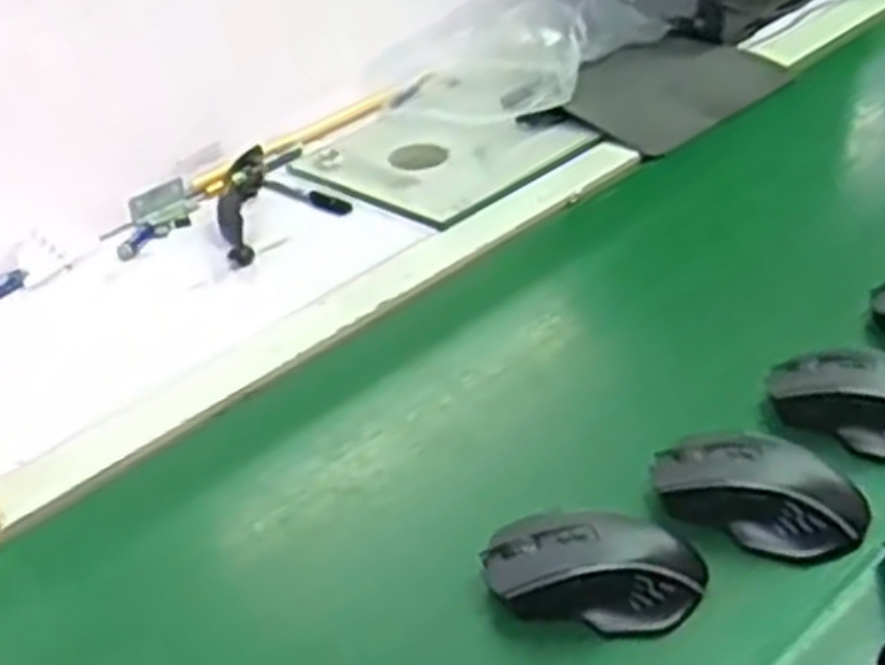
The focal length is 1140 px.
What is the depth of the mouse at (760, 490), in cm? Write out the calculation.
Edges: (661, 450), (864, 538)
Actual size: about 12.8 cm
Apparent size = sqrt((864 - 661)^2 + (538 - 450)^2) = 221 px
Depth = focal length * actual size / apparent size = 1140 * 12.8 / 221 = 66.0 cm
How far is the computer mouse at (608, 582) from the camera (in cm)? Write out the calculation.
Edges: (484, 547), (704, 595)
Actual size: about 12.3 cm
Apparent size = sqrt((704 - 484)^2 + (595 - 547)^2) = 225 px
Depth = focal length * actual size / apparent size = 1140 * 12.3 / 225 = 62.3 cm
